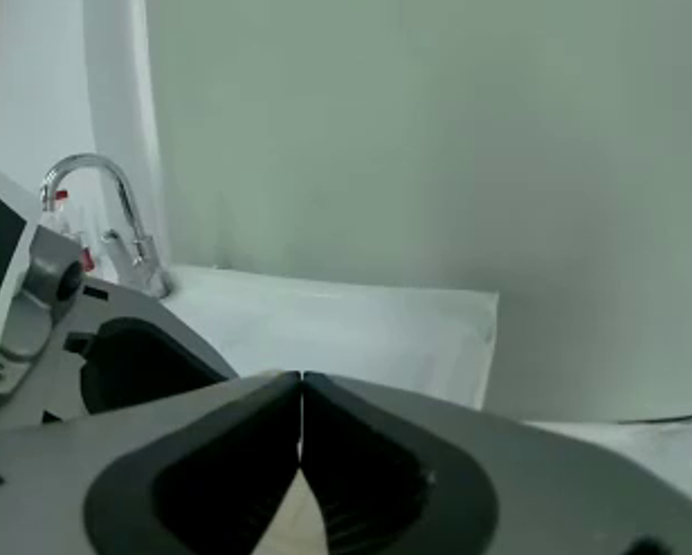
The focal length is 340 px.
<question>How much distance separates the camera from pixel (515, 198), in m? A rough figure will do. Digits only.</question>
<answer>0.48</answer>
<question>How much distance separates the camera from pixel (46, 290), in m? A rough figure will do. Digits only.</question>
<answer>0.10</answer>
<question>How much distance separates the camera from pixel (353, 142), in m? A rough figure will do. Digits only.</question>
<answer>0.54</answer>
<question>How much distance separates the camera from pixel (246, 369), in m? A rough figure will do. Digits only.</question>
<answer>0.36</answer>
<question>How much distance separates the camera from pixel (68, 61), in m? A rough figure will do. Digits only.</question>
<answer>0.55</answer>
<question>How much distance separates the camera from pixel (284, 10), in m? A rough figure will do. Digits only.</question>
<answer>0.48</answer>
